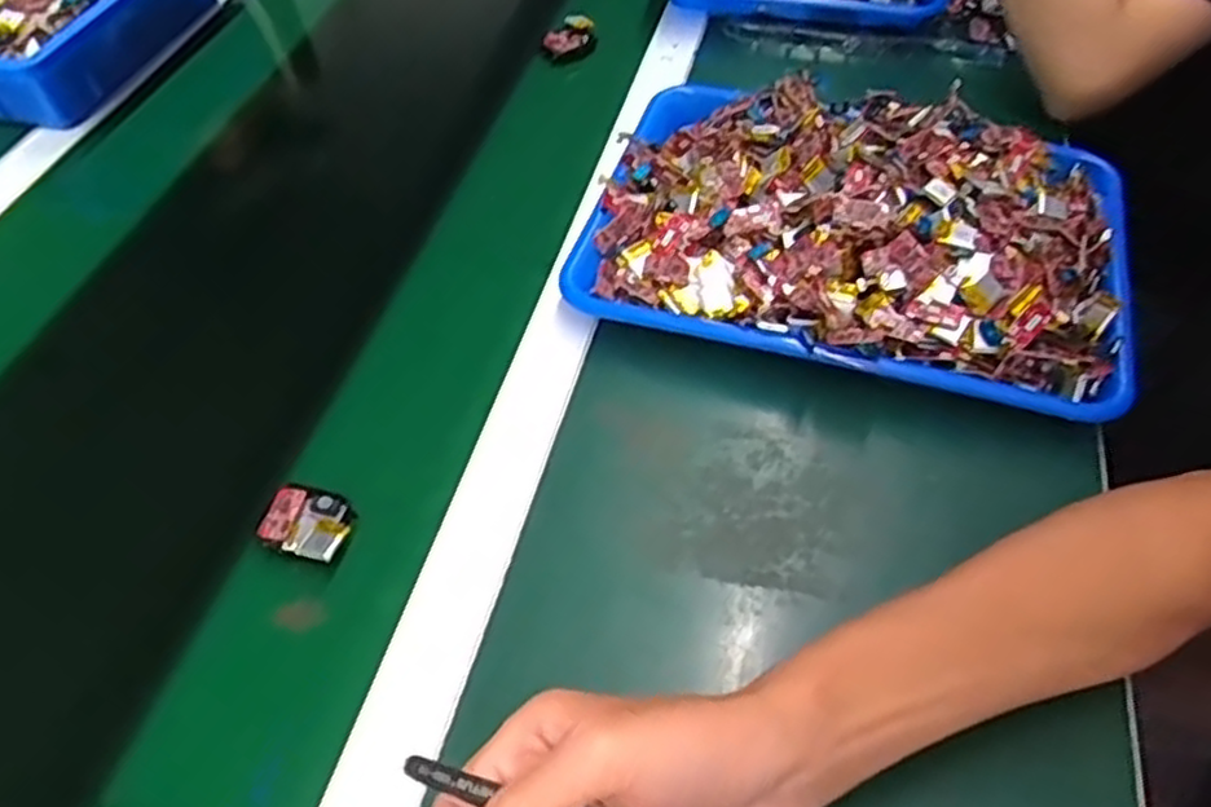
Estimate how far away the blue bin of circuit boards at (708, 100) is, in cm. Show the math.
Edge pixels: (571, 246), (1134, 363)
Physical size ≈ 36.7 cm
Apparent size = √((1134 − 571)² + (363 − 246)²) = 575 px
Focal length ≈ 890 px
Depth = focal length × physical size ÷ apparent size = 890 × 36.7 ÷ 575 = 56.8 cm
